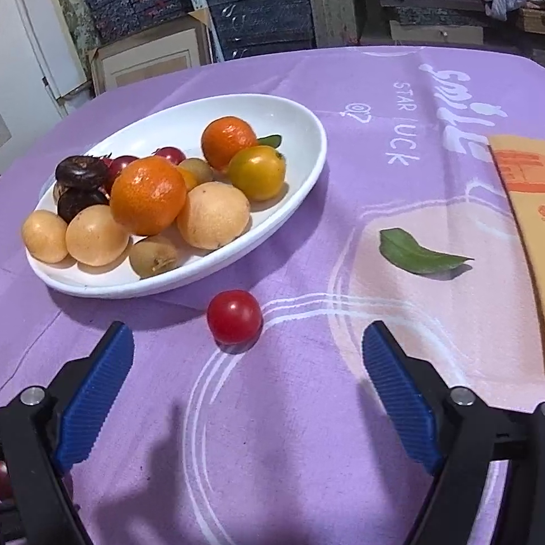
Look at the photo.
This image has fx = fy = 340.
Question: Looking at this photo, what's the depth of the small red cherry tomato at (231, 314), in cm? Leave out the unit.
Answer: 16.3

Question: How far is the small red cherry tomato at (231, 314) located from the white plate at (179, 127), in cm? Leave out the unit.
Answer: 25.6

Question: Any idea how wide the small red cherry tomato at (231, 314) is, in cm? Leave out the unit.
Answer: 2.7

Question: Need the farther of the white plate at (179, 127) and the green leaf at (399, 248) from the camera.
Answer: white plate

